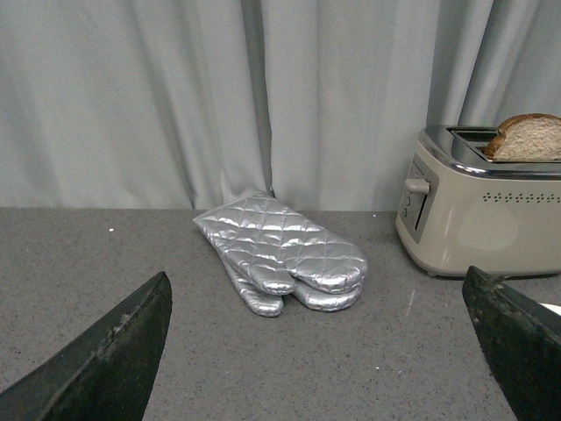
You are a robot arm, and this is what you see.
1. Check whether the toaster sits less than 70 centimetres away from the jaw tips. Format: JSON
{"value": true}
